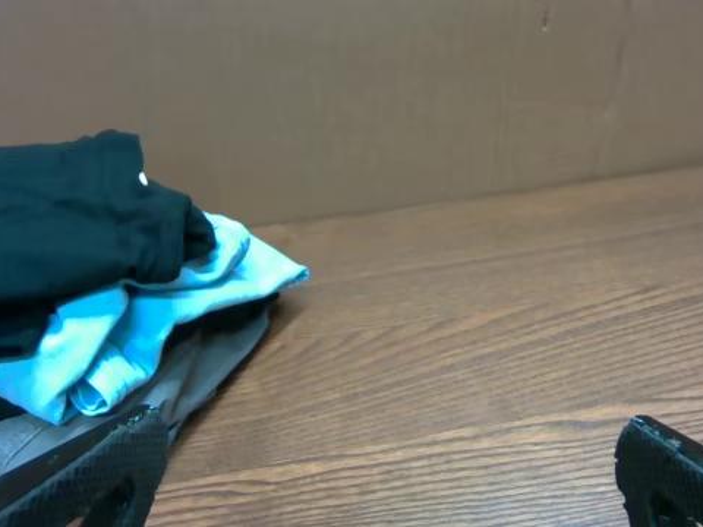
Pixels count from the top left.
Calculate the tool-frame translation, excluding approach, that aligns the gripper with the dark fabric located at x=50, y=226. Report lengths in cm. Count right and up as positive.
[-20.1, -2.8]
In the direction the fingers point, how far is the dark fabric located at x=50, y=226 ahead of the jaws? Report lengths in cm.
18.4
